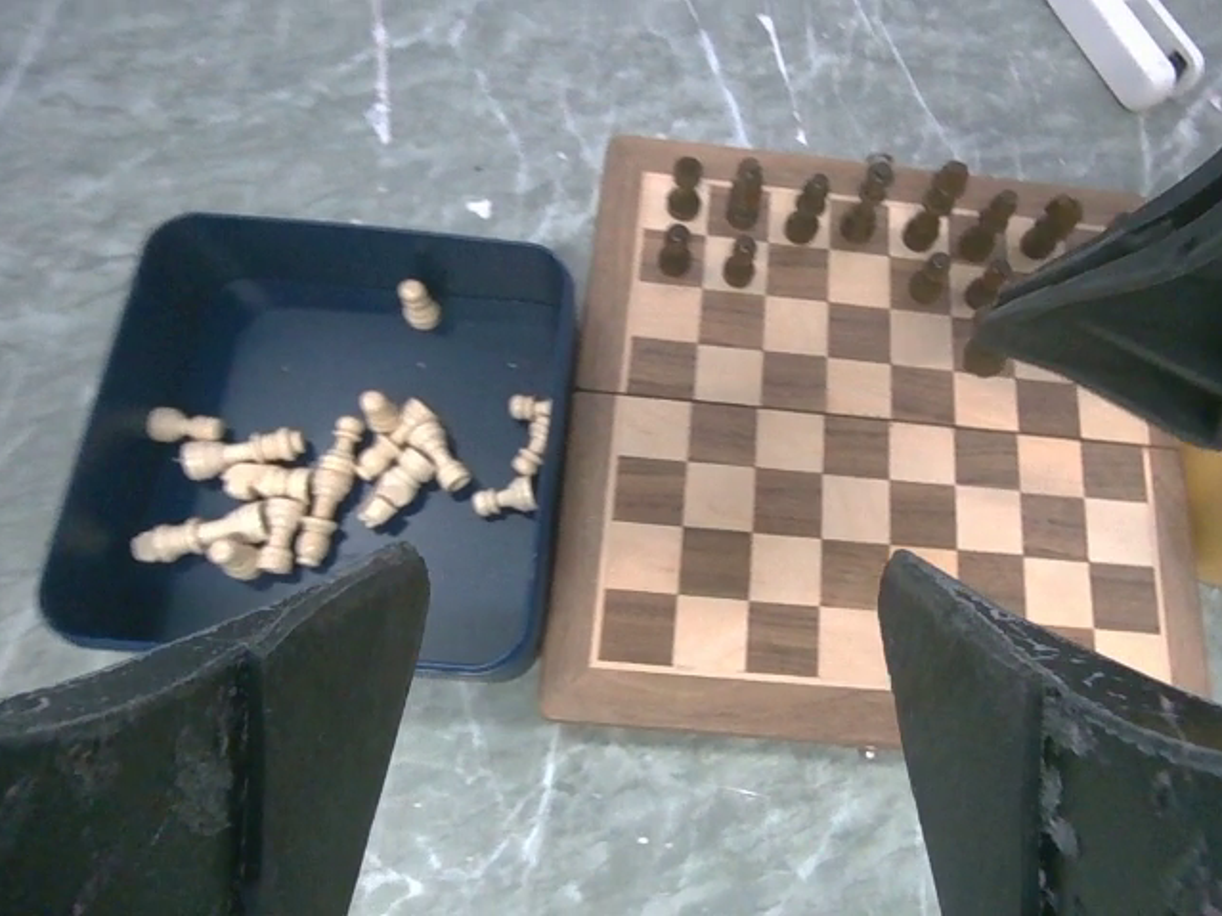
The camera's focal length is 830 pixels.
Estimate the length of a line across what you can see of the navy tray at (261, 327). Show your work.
Physical size: about 19.1 cm
Opposite edges: (88, 424), (561, 466)
Size in pixels = sqrt((561 - 88)^2 + (466 - 424)^2) = 475 px
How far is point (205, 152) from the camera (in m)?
0.429
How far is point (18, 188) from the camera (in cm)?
41.4
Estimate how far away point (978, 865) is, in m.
0.099
